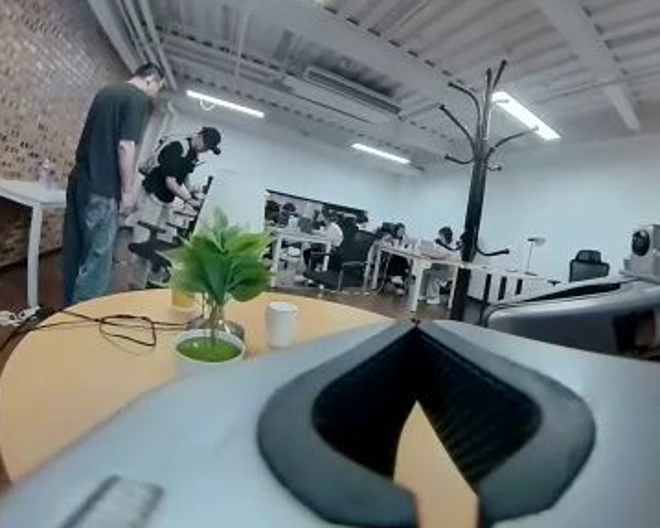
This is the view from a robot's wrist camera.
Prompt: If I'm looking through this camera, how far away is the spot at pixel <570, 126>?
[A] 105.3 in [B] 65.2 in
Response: A

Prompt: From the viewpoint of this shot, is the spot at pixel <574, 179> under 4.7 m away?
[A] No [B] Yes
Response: B

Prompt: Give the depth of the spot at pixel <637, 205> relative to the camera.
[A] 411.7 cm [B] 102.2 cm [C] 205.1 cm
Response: C

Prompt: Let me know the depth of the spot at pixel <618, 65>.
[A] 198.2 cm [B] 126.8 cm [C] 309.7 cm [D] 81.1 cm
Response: B

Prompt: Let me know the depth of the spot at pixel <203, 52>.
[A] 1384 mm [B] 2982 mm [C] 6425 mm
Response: B

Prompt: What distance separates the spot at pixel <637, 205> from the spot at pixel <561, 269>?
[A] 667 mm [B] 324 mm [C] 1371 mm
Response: C

